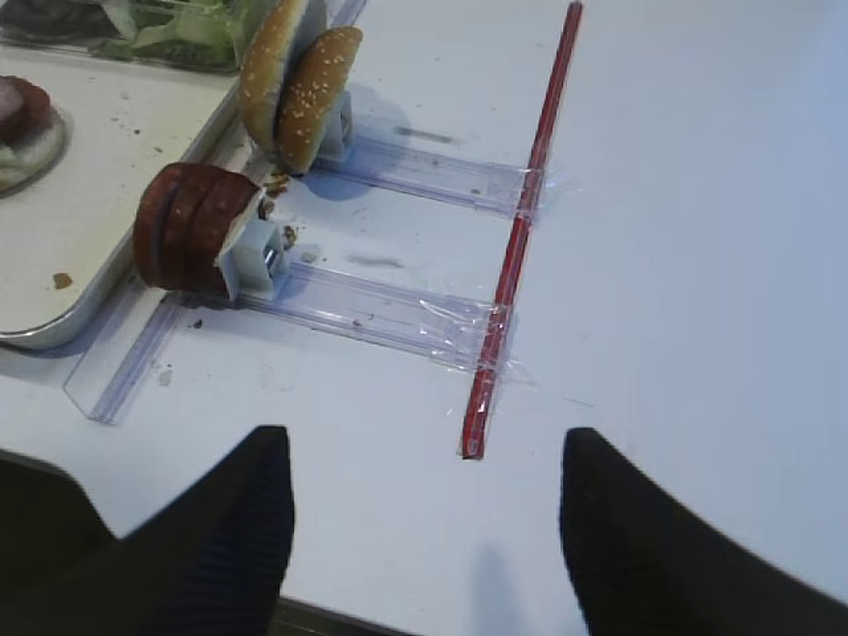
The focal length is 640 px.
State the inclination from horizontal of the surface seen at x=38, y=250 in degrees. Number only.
1
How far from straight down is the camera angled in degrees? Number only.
34
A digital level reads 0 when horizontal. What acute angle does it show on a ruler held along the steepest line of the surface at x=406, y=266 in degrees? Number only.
0
